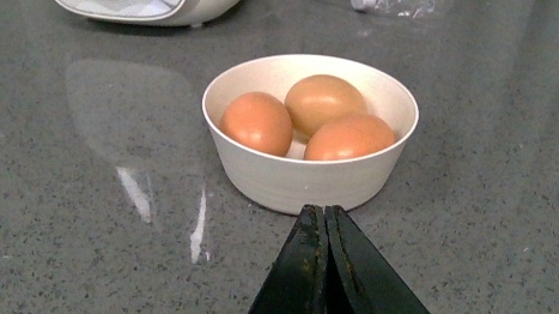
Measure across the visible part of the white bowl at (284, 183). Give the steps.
Physical size ≈ 10.7 cm
Edge pixels: (215, 141), (416, 123)
Size in pixels = √((416 − 215)² + (141 − 123)²) = 202 px
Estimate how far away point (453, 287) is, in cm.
21.6
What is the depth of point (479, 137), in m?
0.323
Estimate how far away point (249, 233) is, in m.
0.242
